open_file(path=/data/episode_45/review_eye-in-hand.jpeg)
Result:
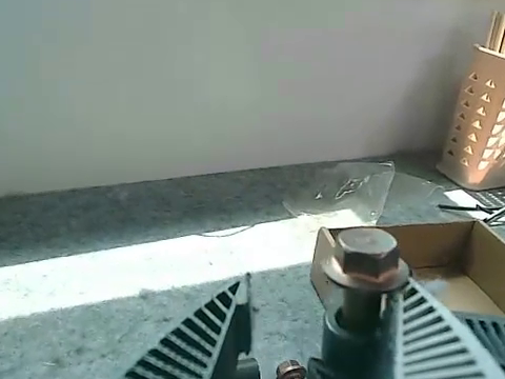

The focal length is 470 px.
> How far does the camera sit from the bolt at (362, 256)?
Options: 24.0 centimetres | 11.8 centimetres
11.8 centimetres
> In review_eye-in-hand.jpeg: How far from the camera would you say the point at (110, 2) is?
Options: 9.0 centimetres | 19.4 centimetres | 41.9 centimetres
41.9 centimetres
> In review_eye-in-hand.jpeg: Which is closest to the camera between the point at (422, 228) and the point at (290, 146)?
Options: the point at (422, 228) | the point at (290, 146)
the point at (422, 228)
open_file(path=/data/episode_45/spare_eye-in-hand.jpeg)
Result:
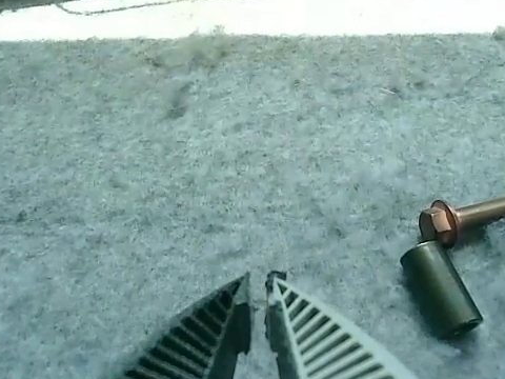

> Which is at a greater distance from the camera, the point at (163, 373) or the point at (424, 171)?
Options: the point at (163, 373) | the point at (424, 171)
the point at (424, 171)
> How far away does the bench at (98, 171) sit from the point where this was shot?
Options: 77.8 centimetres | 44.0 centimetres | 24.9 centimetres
24.9 centimetres
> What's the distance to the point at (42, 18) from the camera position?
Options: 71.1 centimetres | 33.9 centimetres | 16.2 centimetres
33.9 centimetres
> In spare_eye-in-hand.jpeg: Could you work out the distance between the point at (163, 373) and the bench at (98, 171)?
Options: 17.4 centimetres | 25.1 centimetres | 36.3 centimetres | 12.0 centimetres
17.4 centimetres
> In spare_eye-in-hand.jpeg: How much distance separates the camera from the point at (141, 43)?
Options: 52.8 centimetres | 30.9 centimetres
30.9 centimetres
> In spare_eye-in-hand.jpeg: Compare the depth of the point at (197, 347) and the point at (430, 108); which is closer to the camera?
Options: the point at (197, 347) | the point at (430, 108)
the point at (197, 347)
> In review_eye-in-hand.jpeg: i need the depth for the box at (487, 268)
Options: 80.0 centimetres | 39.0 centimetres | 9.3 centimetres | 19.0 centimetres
39.0 centimetres
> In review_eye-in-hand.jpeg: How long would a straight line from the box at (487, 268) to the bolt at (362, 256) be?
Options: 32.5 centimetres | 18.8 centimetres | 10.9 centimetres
32.5 centimetres
